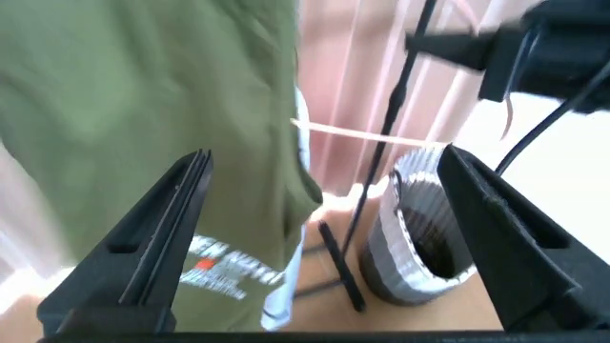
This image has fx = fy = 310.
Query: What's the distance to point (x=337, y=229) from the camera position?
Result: about 126.0 cm
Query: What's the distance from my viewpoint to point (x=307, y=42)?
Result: about 75.7 cm
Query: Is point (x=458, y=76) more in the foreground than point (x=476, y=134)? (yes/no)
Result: yes
